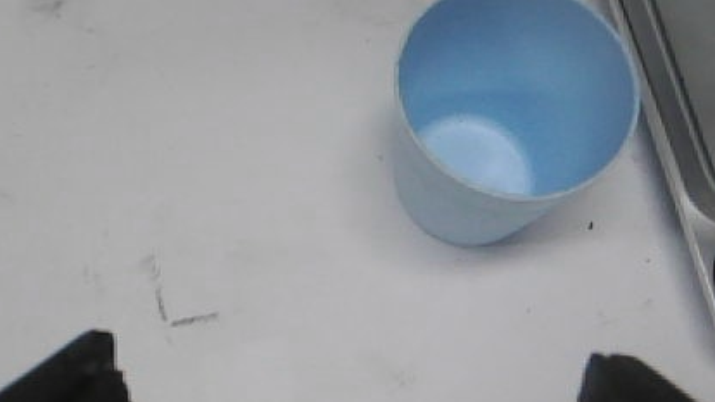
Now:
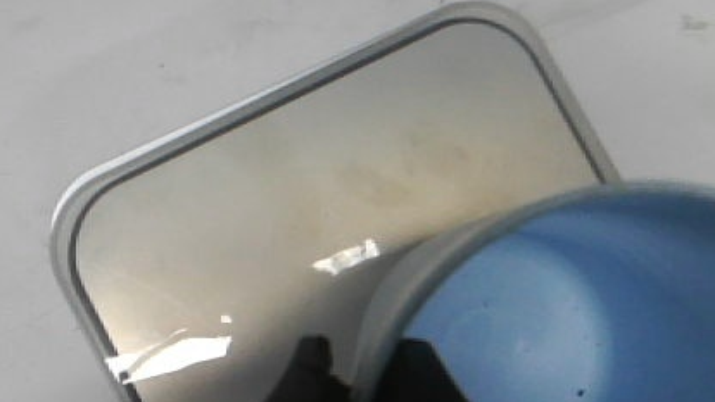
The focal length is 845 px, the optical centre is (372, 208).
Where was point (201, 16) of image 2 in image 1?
out of view
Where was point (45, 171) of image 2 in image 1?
out of view
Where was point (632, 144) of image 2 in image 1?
out of view
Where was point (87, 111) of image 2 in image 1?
out of view
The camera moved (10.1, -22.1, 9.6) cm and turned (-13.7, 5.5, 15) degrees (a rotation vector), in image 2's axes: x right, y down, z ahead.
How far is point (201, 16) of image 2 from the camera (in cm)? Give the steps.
Same point in image 1: out of view, so can't triangulate
Depth by eye ≈ 25.6 cm
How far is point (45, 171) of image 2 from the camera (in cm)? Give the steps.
Same point in image 1: out of view, so can't triangulate
Depth by eye ≈ 24.6 cm
